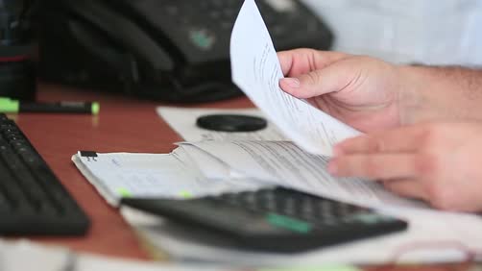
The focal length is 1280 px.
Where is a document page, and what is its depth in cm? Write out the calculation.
Pixel: (300, 172)
Opposite edges: (182, 145), (422, 205)
Apparent span = √((422 - 182)² + (205 - 145)²) = 247 px
Actual span ≈ 18.8 cm
Distance = focal length · actual span / apparent span = 1280 · 18.8 / 247 = 97.4 cm
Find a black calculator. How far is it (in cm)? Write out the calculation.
Pixel: (274, 218)
Opposite edges: (122, 203), (404, 228)
Apparent span = √((404 - 122)² + (228 - 203)²) = 283 px
Actual span ≈ 17.8 cm
Distance = focal length · actual span / apparent span = 1280 · 17.8 / 283 = 80.5 cm
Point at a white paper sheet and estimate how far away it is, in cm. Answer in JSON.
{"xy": [379, 249], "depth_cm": 79.6}
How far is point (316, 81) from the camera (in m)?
1.07
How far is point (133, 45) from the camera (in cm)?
133.6
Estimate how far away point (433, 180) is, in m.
0.89
